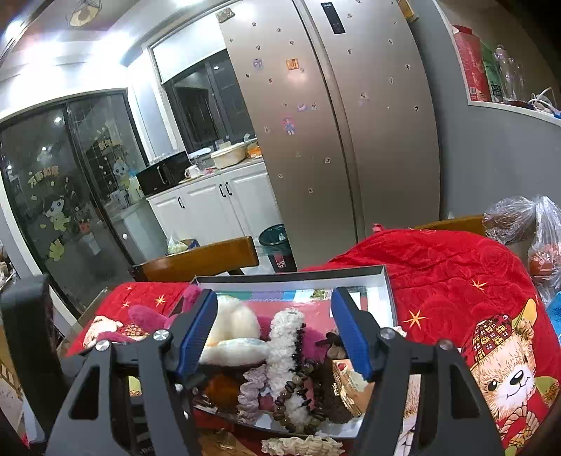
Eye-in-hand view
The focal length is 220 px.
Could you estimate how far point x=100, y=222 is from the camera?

55.5 inches

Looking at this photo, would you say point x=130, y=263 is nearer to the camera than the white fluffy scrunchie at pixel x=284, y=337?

No

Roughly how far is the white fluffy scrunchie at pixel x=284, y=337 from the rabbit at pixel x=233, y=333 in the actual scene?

1.8 inches

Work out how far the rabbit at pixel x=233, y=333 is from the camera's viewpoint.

7.1 inches

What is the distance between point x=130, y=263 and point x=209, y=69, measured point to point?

76.9 inches

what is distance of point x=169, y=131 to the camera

70.9 inches

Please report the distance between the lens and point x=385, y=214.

40.3 inches

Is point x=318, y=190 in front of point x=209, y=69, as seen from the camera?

Yes

